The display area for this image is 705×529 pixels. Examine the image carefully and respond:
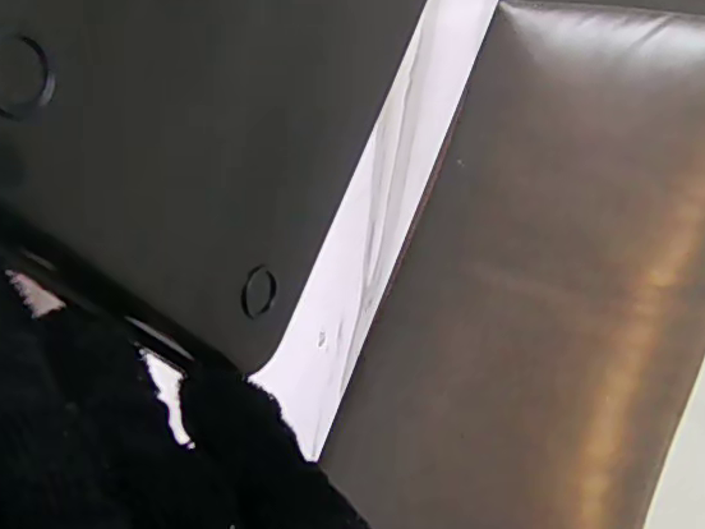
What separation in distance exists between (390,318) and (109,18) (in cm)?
36.5

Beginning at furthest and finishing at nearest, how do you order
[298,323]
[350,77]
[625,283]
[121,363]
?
[625,283]
[298,323]
[350,77]
[121,363]

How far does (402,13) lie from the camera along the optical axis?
0.521 ft

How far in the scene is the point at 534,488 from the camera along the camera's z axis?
37.7 cm

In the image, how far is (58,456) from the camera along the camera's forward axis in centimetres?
6.6

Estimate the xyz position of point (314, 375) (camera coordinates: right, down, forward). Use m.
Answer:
(-0.023, 0.064, 0.399)

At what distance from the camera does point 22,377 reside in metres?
0.071

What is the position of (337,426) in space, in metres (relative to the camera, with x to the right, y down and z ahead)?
(-0.010, 0.102, 0.435)

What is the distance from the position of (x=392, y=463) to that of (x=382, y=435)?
18 mm

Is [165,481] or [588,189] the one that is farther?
[588,189]

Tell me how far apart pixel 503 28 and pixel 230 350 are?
436 mm

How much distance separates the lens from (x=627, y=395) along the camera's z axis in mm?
380

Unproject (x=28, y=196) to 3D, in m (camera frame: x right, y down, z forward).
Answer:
(-0.043, -0.009, 0.089)

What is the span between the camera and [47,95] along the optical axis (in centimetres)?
9.0

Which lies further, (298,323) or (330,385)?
(330,385)

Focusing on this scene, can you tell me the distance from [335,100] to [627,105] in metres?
0.355

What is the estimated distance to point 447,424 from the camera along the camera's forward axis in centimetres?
40.8

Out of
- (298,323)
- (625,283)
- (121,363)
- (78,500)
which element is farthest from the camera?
(625,283)

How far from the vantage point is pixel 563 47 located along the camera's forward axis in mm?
482

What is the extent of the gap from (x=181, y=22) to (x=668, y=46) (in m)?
0.420

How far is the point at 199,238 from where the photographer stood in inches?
4.57

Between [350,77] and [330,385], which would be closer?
[350,77]

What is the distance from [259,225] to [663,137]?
0.368 metres
